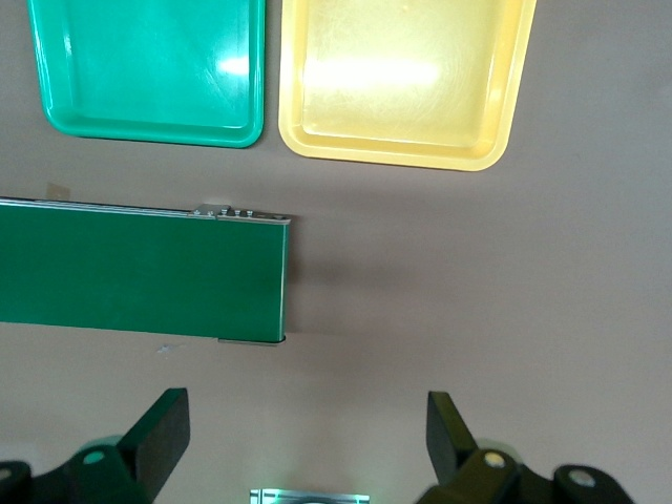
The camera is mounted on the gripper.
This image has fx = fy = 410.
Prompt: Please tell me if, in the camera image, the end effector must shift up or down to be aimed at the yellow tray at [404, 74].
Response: Up

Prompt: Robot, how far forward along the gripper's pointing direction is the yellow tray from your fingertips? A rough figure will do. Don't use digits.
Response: Three hundred thirty-two millimetres

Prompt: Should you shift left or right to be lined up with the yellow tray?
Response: Right

